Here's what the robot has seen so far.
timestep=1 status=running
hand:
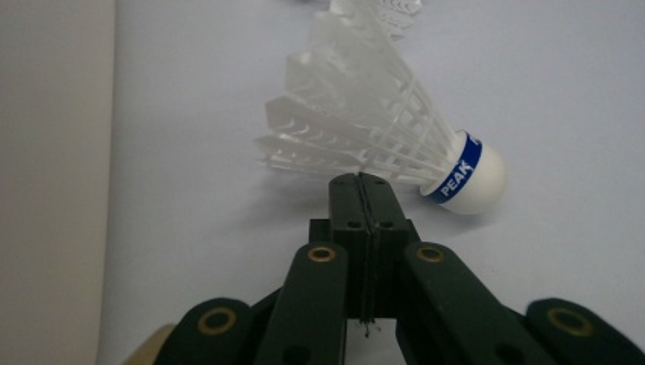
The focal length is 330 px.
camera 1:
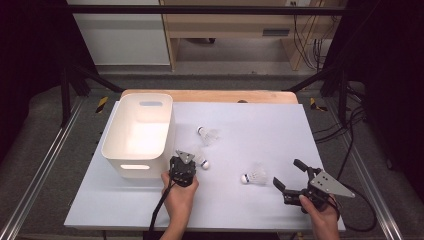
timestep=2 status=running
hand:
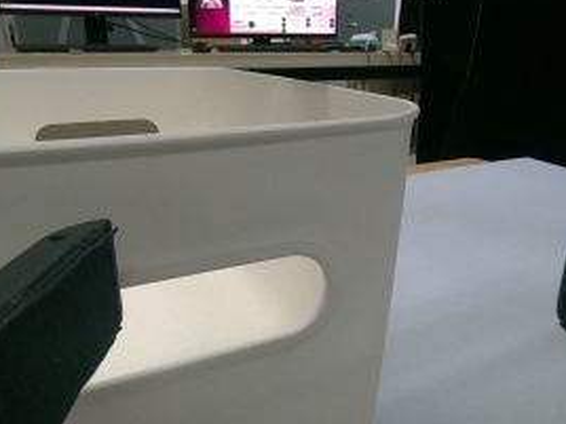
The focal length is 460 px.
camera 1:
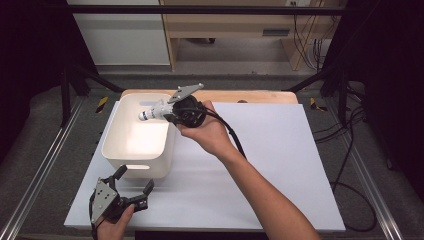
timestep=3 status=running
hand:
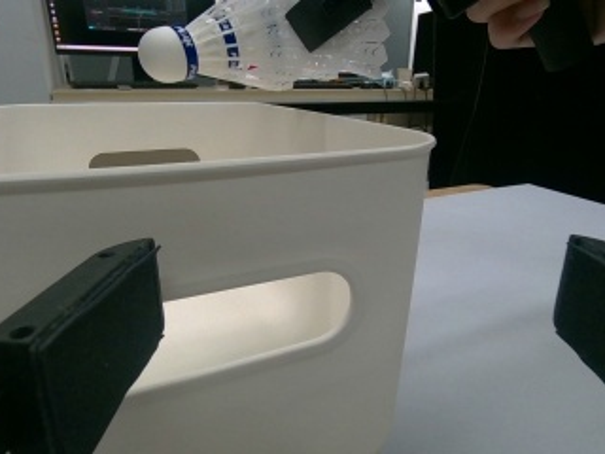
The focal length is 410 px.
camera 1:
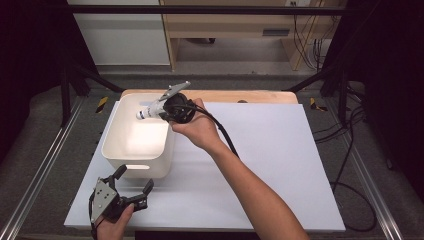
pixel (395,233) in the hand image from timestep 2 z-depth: 157 millimeters.
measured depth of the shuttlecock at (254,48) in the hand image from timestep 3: 215 millimeters.
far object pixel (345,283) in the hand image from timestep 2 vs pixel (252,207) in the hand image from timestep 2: Pixel (345,283) in the hand image from timestep 2.
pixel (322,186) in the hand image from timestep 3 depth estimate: 118 millimeters.
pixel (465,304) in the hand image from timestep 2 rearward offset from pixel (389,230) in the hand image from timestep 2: 157 millimeters.
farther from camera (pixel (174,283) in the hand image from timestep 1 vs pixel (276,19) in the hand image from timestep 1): Pixel (276,19) in the hand image from timestep 1.
